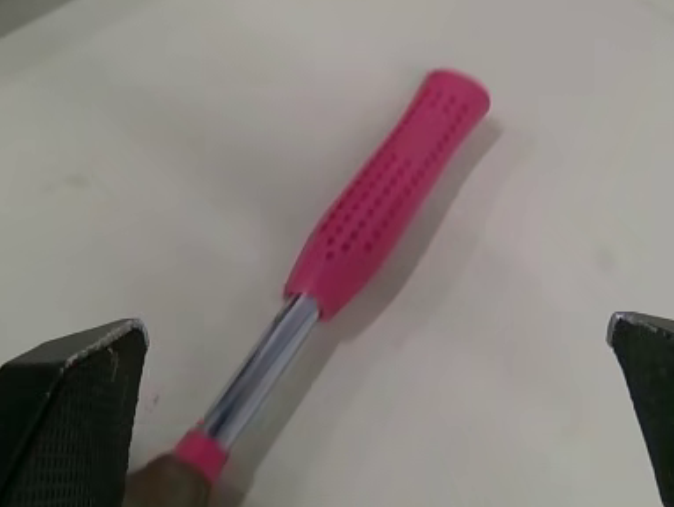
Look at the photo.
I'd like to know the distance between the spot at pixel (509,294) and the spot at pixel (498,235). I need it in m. 0.021
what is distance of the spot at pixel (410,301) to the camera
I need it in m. 0.191
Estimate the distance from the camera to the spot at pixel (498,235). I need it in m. 0.208
